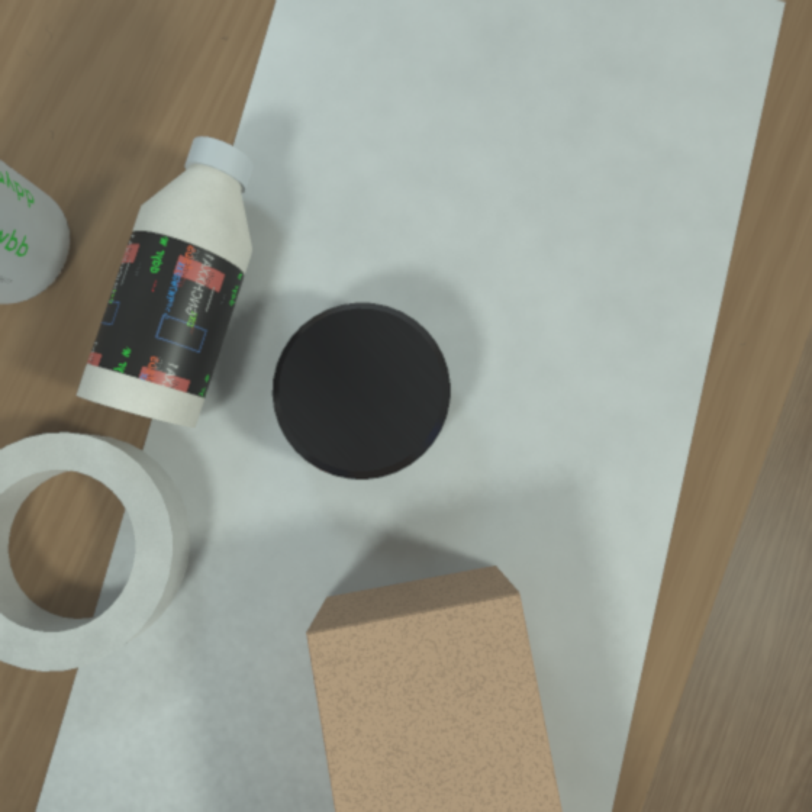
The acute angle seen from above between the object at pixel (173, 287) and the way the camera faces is 15 deg.
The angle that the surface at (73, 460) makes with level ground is 0 deg.
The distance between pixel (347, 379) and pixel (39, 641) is 19 centimeters.
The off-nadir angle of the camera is 5 deg.
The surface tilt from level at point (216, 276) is 55 deg.
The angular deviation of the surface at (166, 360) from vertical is 57 deg.
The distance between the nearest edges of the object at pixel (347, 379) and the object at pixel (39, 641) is 7 centimeters.
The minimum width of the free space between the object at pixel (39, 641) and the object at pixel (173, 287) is 2 centimeters.
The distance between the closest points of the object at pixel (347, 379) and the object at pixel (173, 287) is 3 centimeters.
